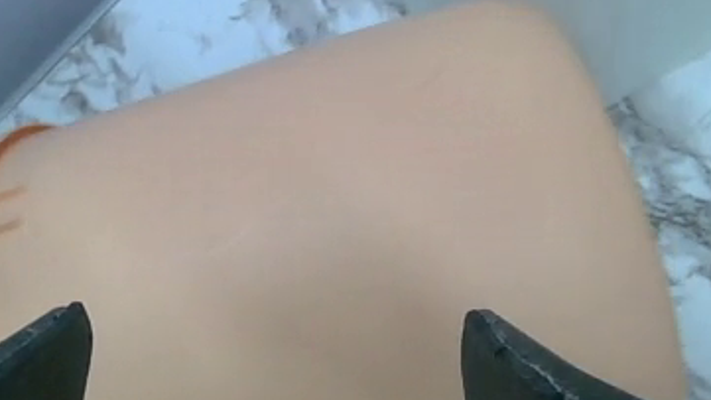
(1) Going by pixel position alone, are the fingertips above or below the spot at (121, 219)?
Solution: below
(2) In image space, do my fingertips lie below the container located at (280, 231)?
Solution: yes
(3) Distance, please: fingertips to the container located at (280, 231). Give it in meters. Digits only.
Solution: 0.109
